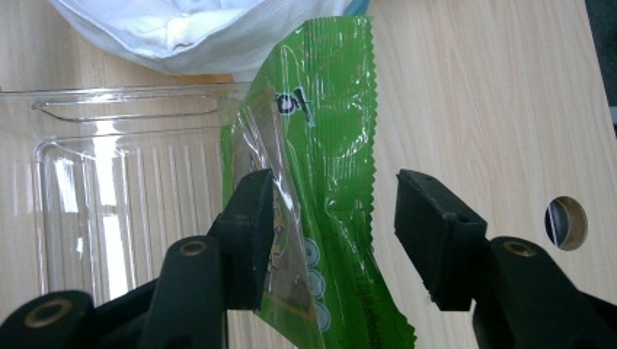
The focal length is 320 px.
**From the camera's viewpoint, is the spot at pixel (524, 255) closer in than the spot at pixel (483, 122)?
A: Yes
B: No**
A: Yes

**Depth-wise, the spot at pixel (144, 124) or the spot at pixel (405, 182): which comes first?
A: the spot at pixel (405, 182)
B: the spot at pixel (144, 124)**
A: the spot at pixel (405, 182)

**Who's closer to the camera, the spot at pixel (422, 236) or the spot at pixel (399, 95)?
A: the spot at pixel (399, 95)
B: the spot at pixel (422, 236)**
B: the spot at pixel (422, 236)

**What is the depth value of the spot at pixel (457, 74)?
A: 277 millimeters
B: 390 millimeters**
A: 277 millimeters

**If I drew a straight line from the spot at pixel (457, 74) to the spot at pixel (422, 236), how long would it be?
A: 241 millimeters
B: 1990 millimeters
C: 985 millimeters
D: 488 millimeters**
A: 241 millimeters

